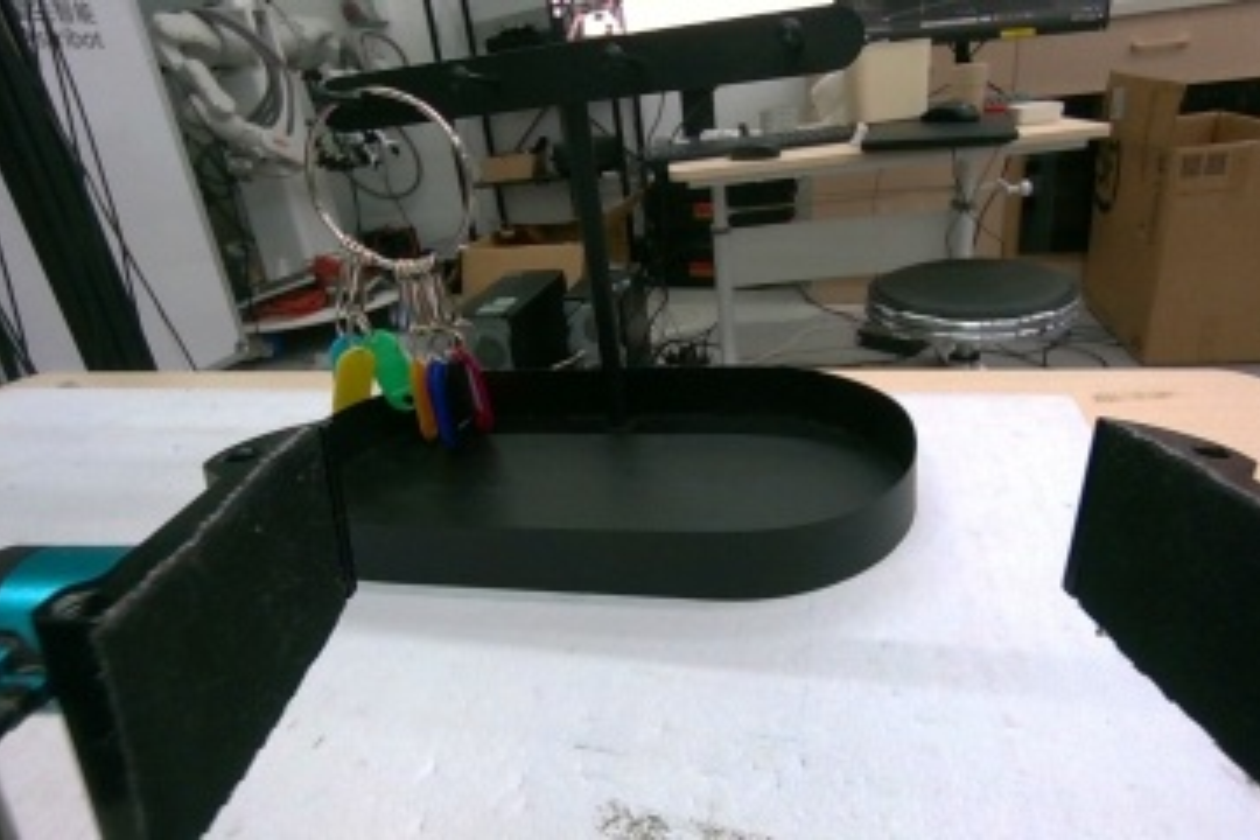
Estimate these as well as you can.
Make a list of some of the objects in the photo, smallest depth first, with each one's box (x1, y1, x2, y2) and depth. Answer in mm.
black jewelry stand: [322, 7, 917, 598], 369 mm
colorful plastic key tag: [410, 360, 438, 441], 406 mm
colorful plastic key tag: [368, 329, 413, 410], 406 mm
colorful plastic key tag: [332, 343, 374, 413], 409 mm
colorful plastic key tag: [427, 360, 462, 448], 417 mm
colorful plastic key tag: [452, 346, 494, 434], 427 mm
black round stool: [868, 259, 1082, 364], 1108 mm
black keyboard: [644, 126, 858, 164], 1579 mm
white desk: [668, 119, 1110, 364], 1846 mm
cardboard box: [462, 196, 640, 298], 2792 mm
cardboard box: [480, 154, 546, 186], 3214 mm

